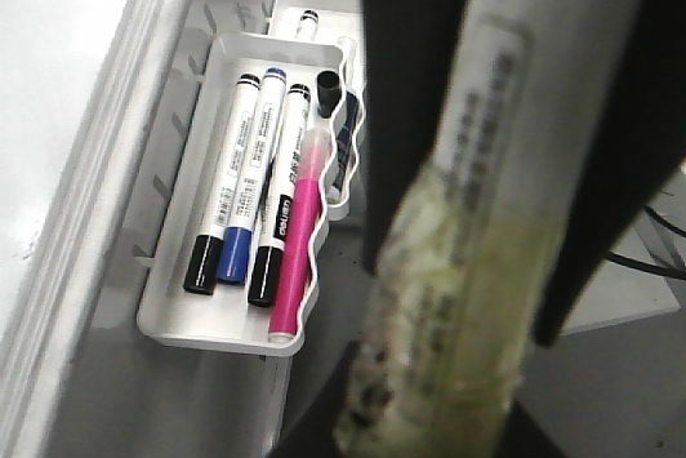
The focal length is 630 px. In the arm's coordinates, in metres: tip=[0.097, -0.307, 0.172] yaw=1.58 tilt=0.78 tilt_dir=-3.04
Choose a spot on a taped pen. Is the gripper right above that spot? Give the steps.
Taped pen: at (276, 210)
Where the gripper would land: (411, 391)
Offset right in the image ≈ -0.092 m
Offset up in the image ≈ 0.131 m
Image right, in the arm's axes = (cos(yaw), sin(yaw)) = (cos(1.58), sin(1.58)) = (-0.009, 1.000)
Image up, in the arm's axes = (-sin(yaw), cos(yaw)) = (-1.000, -0.009)
Move = offset right × image right + offset up × image up = -0.092 × (-0.009, 1.000) + 0.131 × (-1.000, -0.009) = (-0.130, -0.093) m
Goal = tip + move = (0.097, -0.307) + (-0.130, -0.093) = (-0.033, -0.400) m
Length of the move = √((-0.130)² + (-0.093)²) = 0.160 m
Lined up (within 0.02 m)? 0.160 ≥ 0.02, so no
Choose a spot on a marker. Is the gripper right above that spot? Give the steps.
Marker: at (199, 281)
Where the gripper would land: (411, 391)
Offset right in the image ≈ -0.130 m
Offset up in the image ≈ 0.088 m
Image right, in the arm's axes = (cos(yaw), sin(yaw)) = (cos(1.58), sin(1.58)) = (-0.009, 1.000)
Image up, in the arm's axes = (-sin(yaw), cos(yaw)) = (-1.000, -0.009)
Move = offset right × image right + offset up × image up = -0.130 × (-0.009, 1.000) + 0.088 × (-1.000, -0.009) = (-0.087, -0.131) m
Goal = tip + move = (0.097, -0.307) + (-0.087, -0.131) = (0.010, -0.438) m
Length of the move = √((-0.087)² + (-0.131)²) = 0.157 m
Lined up (within 0.02 m)? 0.157 ≥ 0.02, so no
